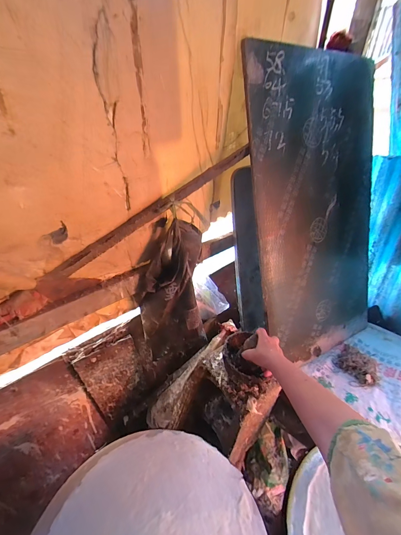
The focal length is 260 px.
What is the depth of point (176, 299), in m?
0.616
